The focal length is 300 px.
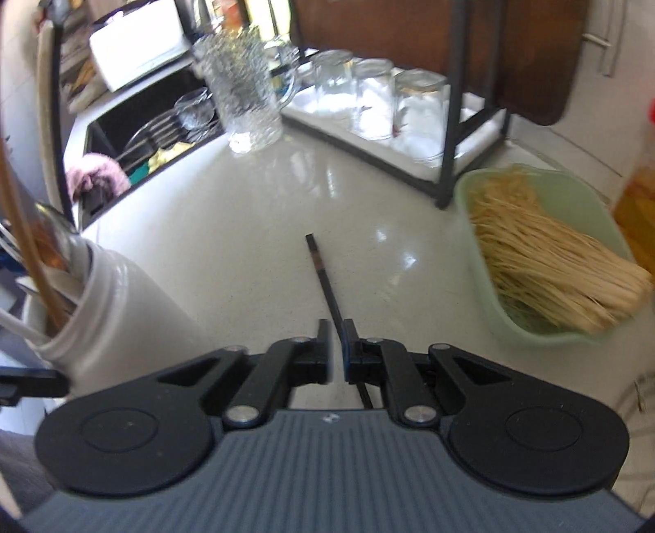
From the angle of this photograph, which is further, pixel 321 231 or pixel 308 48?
pixel 308 48

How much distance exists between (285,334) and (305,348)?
5.17 inches

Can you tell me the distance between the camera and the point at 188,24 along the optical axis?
80.8 centimetres

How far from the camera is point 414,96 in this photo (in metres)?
0.267

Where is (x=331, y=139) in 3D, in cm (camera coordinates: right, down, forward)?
(0.1, -13.0, 33.8)

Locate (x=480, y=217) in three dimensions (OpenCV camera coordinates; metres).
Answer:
(0.108, -0.024, 0.198)

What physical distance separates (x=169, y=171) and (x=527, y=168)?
41.8 centimetres

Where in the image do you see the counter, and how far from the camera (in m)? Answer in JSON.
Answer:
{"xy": [246, 213], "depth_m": 0.294}

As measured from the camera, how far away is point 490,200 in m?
0.198

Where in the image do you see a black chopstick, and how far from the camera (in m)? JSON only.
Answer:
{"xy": [321, 271], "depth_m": 0.235}

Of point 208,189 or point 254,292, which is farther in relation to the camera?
point 208,189

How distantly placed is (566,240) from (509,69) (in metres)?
0.162

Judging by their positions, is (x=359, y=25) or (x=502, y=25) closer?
(x=502, y=25)

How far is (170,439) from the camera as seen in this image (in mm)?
42

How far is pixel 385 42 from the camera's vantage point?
278 mm

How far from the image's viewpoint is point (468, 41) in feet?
0.476

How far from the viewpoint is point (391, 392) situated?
2.43 inches

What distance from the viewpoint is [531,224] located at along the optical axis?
0.174 m

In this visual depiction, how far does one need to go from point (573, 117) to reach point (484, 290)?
0.248 m
